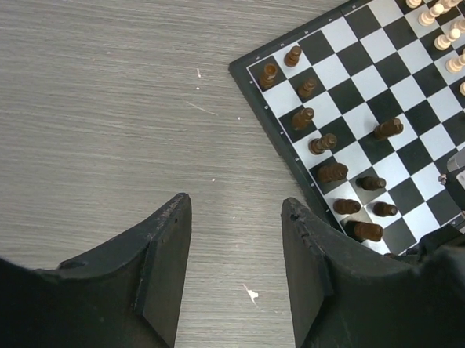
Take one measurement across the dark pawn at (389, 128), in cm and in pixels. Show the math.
True size: about 3.1 cm
Opposite edges: (375, 134), (402, 123)
Apparent size = sqrt((402 - 375)^2 + (134 - 123)^2) = 29 px
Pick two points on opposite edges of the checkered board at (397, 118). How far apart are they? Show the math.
True size: about 27.1 cm
Opposite edges: (333, 10), (459, 221)
Apparent size = sqrt((459 - 333)^2 + (221 - 10)^2) = 246 px
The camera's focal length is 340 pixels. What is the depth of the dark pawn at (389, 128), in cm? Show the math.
Distance = focal length * true size / apparent size = 340 * 3.1 / 29 = 36.3 cm
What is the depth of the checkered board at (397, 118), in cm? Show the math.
Distance = focal length * true size / apparent size = 340 * 27.1 / 246 = 37.5 cm
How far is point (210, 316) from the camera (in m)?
0.35
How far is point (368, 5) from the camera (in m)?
0.38
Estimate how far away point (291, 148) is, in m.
0.36
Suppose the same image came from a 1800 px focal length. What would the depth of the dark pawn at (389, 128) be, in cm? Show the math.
Distance = focal length * true size / apparent size = 1800 * 3.1 / 29 = 192.4 cm
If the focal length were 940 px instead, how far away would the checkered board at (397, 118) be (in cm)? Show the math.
Distance = focal length * true size / apparent size = 940 * 27.1 / 246 = 103.6 cm
